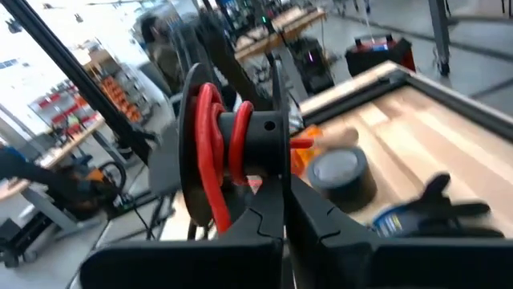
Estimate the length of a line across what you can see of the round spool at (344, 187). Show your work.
Physical size ≈ 11.3 cm
Endpoints: (331, 151), (353, 211)
Size in the image = √((353 − 331)² + (211 − 151)²) = 64 px
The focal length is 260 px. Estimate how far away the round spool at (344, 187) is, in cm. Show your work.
Distance = focal length × physical size ÷ size in the image = 260 × 11.3 ÷ 64 = 45.9 cm
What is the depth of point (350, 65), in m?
2.25
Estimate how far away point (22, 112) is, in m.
3.90
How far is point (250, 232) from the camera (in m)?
0.06
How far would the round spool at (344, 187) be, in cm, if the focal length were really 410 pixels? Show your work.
Distance = focal length × physical size ÷ size in the image = 410 × 11.3 ÷ 64 = 72.4 cm
